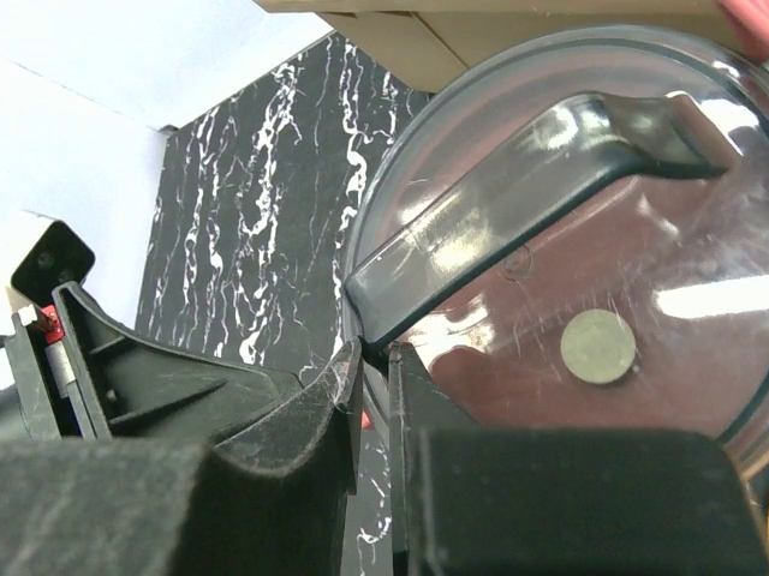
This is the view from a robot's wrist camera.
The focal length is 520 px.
Prompt: If the gripper was sweeping rightward in the camera view to line up with the lid and stopped now, which describes its error, stopped short or overshot?
Response: Stopped short.

Prompt: Stitching this image onto the left end of a panorama, would the lid sit nearer the stitch line than the far edge?
Response: Yes.

